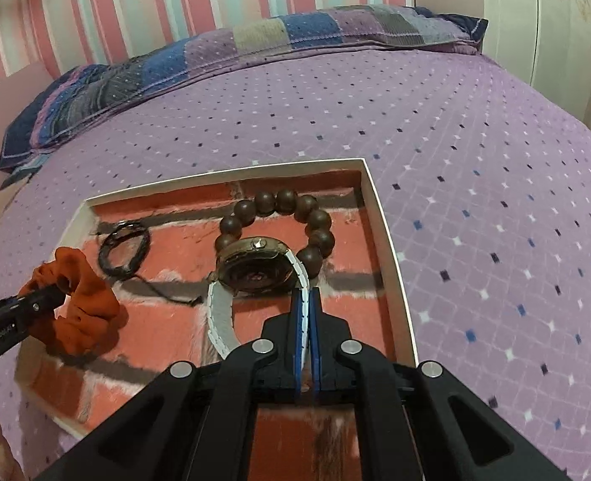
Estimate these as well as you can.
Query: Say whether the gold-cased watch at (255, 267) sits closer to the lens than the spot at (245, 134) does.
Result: yes
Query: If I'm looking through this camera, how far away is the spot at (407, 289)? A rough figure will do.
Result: 169 mm
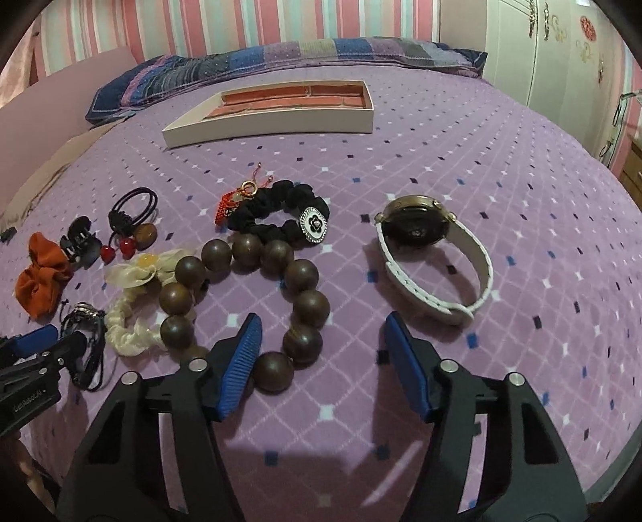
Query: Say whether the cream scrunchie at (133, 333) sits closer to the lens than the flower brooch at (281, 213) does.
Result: yes
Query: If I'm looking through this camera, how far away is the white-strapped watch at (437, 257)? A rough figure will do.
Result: 151 mm
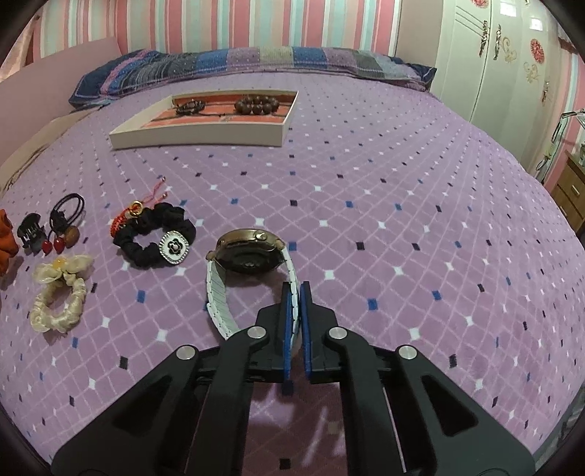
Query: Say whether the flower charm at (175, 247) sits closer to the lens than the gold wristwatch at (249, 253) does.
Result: no
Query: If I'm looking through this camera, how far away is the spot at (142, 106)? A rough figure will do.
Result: 551 mm
